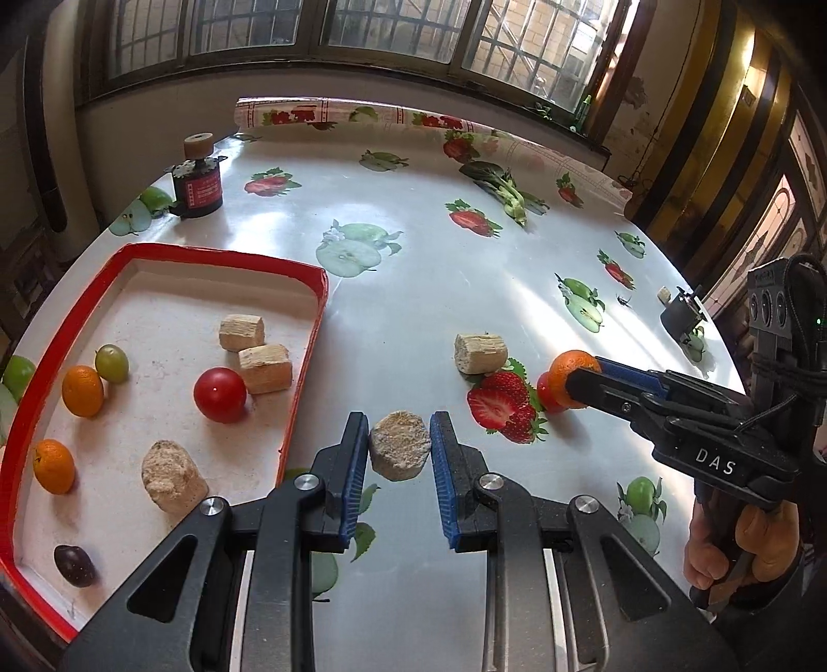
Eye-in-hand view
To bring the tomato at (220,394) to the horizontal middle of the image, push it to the right.
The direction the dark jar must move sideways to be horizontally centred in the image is right.
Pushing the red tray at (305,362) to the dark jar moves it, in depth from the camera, farther
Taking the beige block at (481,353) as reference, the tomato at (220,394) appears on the left side in the photo.
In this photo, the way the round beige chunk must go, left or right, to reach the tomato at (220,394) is left.
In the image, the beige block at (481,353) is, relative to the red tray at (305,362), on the right.
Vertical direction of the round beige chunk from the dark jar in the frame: down
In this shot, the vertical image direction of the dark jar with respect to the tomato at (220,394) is up.
